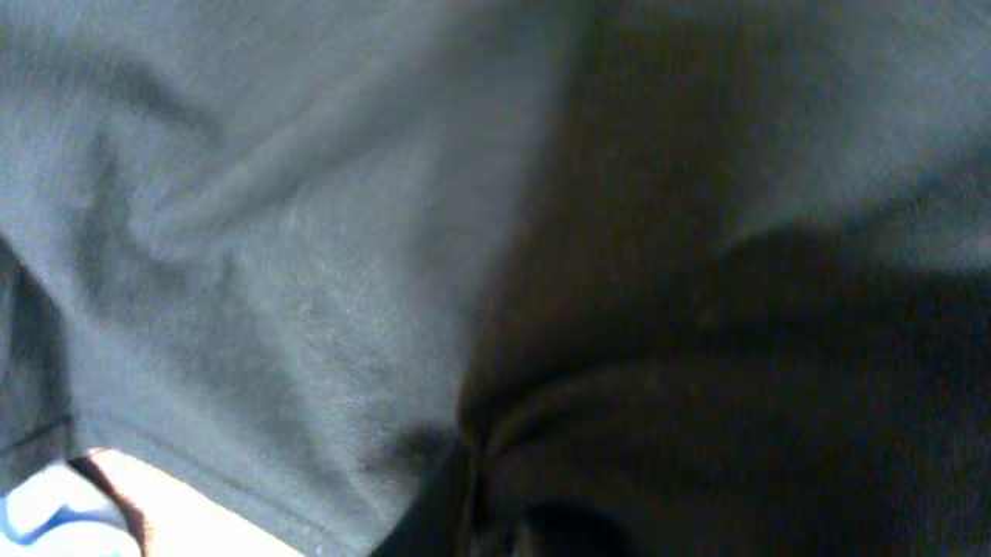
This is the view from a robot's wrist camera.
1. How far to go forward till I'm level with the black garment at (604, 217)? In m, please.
0.014
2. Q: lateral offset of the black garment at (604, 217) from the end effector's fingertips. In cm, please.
right: 2.0
